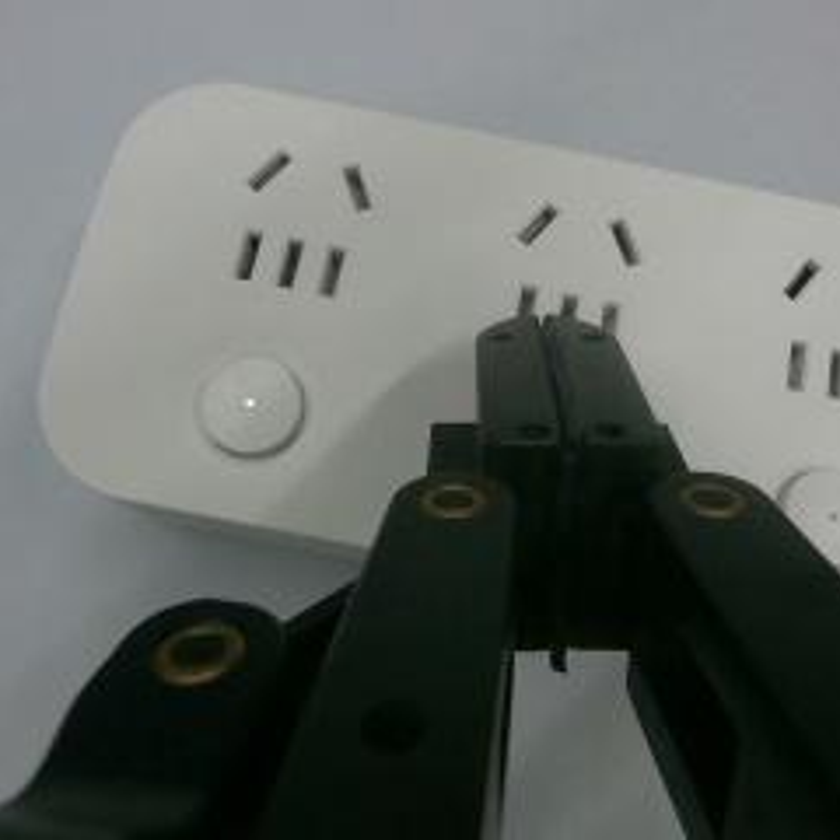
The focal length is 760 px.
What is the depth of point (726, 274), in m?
0.118
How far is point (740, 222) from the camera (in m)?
0.120
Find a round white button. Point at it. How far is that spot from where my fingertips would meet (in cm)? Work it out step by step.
Where the fingertips would meet: at (520, 387), depth ≈ 10.8 cm
Round white button: at (253, 407), depth ≈ 10.8 cm
Ahead = object depth − fingertip depth = 10.8 − 10.8 = 0.0 cm
Right of the fingertips ≈ -3.8 cm
Down from the fingertips ≈ 0.3 cm
Straight-line distance = √(ahead² + right² + down²) = √(0.0² + (-3.8)² + 0.3²) = 3.8 cm
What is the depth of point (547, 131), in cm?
15.6
